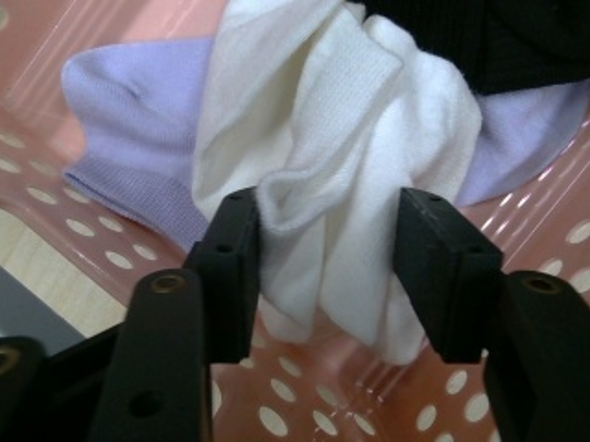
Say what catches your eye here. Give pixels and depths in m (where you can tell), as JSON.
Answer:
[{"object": "lilac knit cloth", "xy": [129, 139], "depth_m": 0.149}, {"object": "black knit cloth", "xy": [539, 43], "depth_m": 0.116}, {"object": "white ribbed knit cloth", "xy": [347, 166]}]

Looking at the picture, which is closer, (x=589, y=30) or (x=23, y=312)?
(x=23, y=312)

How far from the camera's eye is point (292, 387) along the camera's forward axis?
120 millimetres

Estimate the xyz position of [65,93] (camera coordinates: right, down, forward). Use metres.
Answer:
(-0.080, -0.045, 0.141)

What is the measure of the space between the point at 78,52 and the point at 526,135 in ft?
0.551

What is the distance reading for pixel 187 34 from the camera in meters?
0.155

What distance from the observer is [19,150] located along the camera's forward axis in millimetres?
135

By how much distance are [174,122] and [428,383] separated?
0.130m

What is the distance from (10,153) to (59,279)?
0.059m

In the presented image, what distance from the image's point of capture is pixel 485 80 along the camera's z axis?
0.123 m

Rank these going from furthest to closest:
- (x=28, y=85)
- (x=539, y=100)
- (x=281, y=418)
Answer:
(x=28, y=85)
(x=539, y=100)
(x=281, y=418)

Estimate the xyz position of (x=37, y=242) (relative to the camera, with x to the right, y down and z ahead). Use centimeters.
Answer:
(-10.6, 0.9, 16.6)

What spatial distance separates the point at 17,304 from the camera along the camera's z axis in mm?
80

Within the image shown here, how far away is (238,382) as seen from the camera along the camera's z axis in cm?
10.7

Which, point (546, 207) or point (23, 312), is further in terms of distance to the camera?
point (546, 207)

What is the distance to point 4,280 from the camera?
0.083 meters

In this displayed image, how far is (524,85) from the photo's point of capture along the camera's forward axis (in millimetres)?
122
